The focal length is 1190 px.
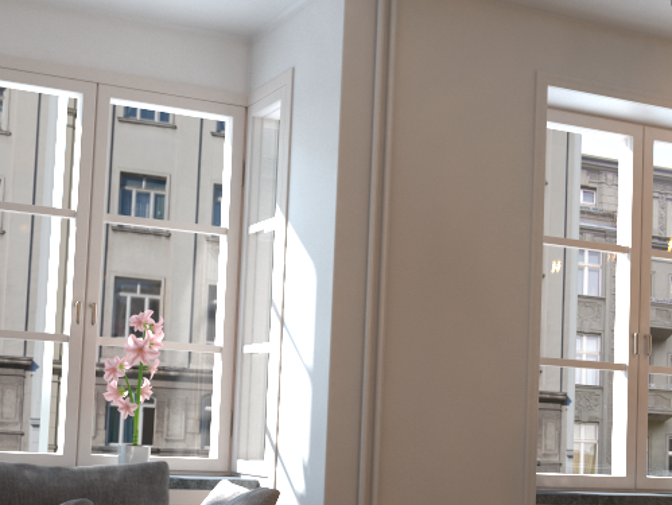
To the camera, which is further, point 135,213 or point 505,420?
point 135,213

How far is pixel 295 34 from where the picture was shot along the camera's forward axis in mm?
5050

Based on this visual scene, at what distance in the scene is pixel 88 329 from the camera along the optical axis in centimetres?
500

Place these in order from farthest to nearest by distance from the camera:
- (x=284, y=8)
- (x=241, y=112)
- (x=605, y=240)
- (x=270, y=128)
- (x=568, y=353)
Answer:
(x=605, y=240) → (x=568, y=353) → (x=270, y=128) → (x=241, y=112) → (x=284, y=8)

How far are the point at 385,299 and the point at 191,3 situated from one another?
1.55 m

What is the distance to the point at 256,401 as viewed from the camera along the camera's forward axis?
29712mm

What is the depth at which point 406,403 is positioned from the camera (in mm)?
4564

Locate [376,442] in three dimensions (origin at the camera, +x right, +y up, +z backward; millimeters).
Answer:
(152, -715, -4452)

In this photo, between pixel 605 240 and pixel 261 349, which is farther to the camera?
pixel 605 240

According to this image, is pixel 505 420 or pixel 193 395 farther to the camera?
pixel 193 395

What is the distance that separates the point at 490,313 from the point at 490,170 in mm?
576

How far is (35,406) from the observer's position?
5556 centimetres

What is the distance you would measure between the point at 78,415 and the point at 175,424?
49.7 metres

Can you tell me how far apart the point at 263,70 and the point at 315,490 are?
1938 millimetres

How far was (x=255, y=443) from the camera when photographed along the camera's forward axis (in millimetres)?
29453

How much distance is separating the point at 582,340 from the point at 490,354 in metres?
54.8

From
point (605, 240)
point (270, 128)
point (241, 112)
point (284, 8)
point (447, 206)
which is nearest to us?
point (447, 206)

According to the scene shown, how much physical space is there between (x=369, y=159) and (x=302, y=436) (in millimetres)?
1102

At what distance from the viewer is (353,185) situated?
457 cm

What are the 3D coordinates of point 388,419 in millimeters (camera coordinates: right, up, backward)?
(201, -638, -4525)

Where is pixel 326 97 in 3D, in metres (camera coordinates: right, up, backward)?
(-0.04, 0.60, -4.71)

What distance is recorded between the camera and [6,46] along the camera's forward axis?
16.4 feet

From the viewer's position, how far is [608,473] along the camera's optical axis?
2247 inches
